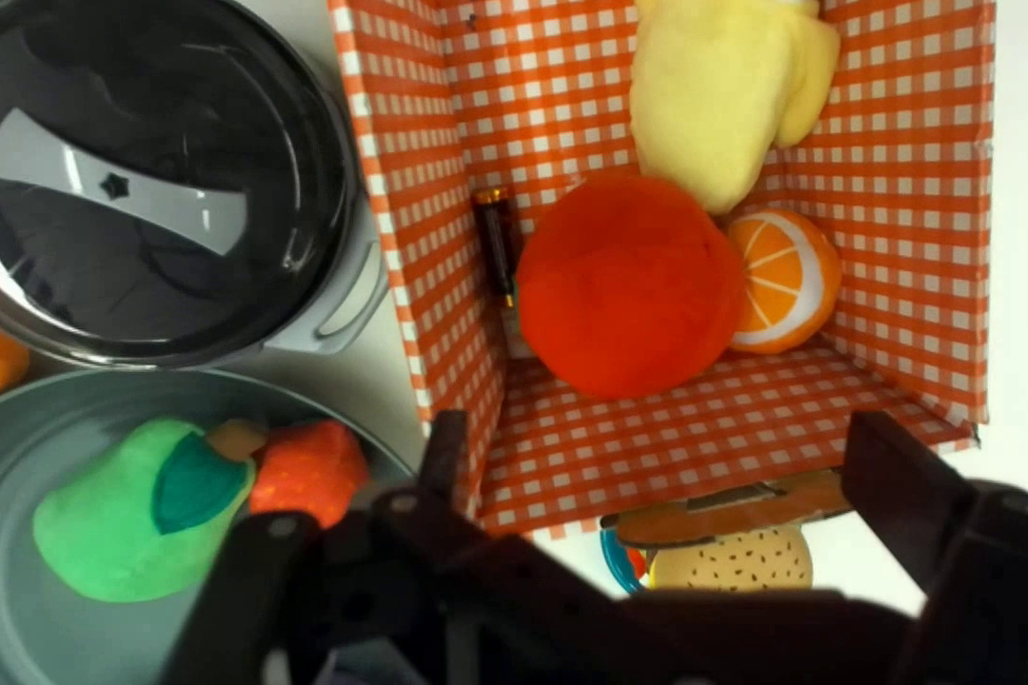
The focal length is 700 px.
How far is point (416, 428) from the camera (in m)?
0.325
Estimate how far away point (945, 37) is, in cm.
20.3
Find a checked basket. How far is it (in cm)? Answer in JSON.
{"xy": [563, 466], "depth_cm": 25.2}
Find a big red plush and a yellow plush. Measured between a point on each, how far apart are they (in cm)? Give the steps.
Big red plush: pixel (625, 286), depth ≈ 22.7 cm
Yellow plush: pixel (716, 95), depth ≈ 23.6 cm
Gap across the image ≈ 7.3 cm
Depth gap = 23.6 - 22.7 = 0.9 cm
Total distance = sqrt(gap across the image^2 + depth gap^2) = sqrt(7.3^2 + 0.9^2) = 7.4 cm
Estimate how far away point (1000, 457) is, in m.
0.357
